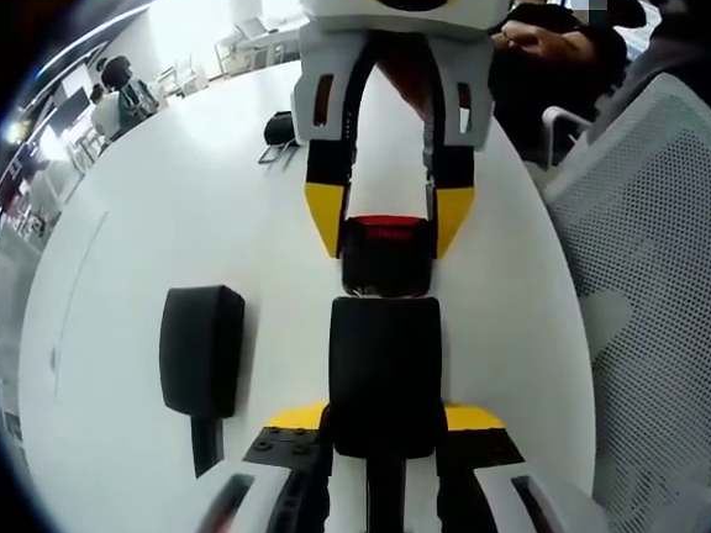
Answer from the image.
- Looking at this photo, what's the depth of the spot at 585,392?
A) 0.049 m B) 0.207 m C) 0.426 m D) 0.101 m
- D
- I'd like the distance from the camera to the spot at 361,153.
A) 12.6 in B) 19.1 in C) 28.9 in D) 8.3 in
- D
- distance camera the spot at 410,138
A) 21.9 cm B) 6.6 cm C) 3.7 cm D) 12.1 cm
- A
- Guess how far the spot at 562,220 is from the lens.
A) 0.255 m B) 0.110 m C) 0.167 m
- C
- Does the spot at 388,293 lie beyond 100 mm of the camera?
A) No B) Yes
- B
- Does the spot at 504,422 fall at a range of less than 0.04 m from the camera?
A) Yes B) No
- B
